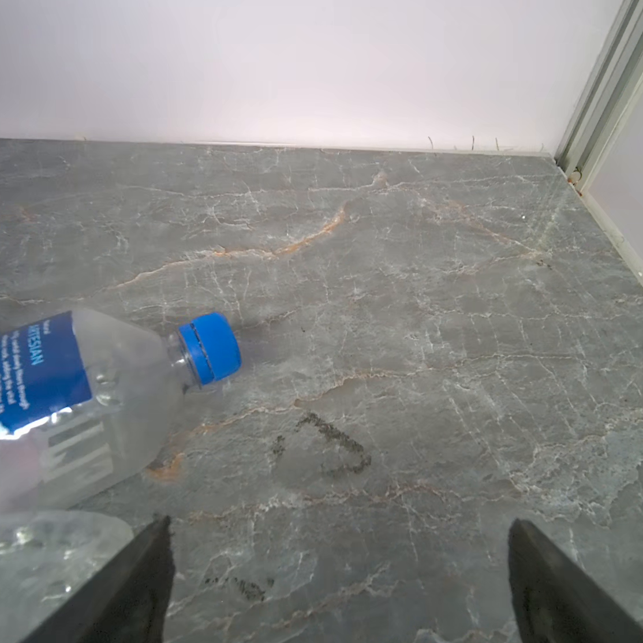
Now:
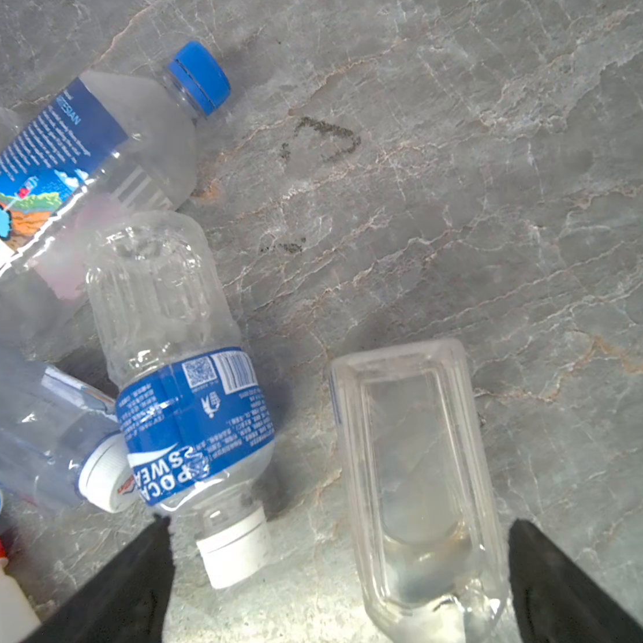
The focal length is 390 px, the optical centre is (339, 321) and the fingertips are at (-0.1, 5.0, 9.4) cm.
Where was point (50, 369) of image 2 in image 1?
out of view
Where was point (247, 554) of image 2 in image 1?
out of view
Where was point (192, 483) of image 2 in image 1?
out of view
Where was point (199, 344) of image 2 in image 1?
out of view
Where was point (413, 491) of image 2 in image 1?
out of view
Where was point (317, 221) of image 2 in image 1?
[295, 558]
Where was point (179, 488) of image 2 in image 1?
out of view
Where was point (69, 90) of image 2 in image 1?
[51, 323]
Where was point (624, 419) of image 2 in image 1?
out of view
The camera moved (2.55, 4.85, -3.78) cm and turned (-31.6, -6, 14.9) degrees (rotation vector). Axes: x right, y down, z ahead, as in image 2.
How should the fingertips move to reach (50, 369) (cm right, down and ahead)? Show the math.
In image 1: out of view, so can't triangulate
Depth ≈ 21.6 cm
Right of the camera ≈ -16.1 cm
Down from the camera ≈ 2.5 cm
Offset = (right, down, depth) − fingertips = (-16.1, 2.5, 21.6) − (-0.1, 5.0, 9.4) = (-16.0, -2.5, 12.2) cm
Would closing now pinch that exact spot? no
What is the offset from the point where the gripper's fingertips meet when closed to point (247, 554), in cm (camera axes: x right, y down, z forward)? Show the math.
In image 1: out of view, so can't triangulate
Depth ≈ 16.8 cm
Right of the camera ≈ -4.0 cm
Down from the camera ≈ 9.4 cm
Offset = (right, down, depth) − fingertips = (-4.0, 9.4, 16.8) − (-0.1, 5.0, 9.4) = (-3.9, 4.4, 7.4) cm
Would closing now pinch that exact spot? no
